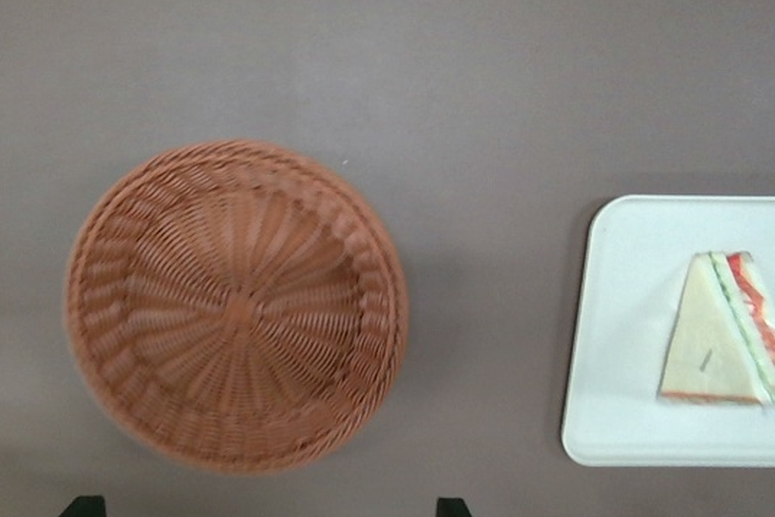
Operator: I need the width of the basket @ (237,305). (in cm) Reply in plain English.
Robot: From the image, the width of the basket @ (237,305) is estimated at 29.1cm.
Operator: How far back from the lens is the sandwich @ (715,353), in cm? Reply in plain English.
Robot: From the viewpoint of this photo, the sandwich @ (715,353) is 53.6cm away.
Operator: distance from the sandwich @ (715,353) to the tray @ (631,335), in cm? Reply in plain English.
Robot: Between the sandwich @ (715,353) and the tray @ (631,335), the distance is 8.5cm.
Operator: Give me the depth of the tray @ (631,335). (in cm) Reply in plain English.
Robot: The distance between the lens and the tray @ (631,335) is 53.3cm.
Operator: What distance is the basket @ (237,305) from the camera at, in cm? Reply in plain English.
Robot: From the viewpoint of this photo, the basket @ (237,305) is 51.8cm away.
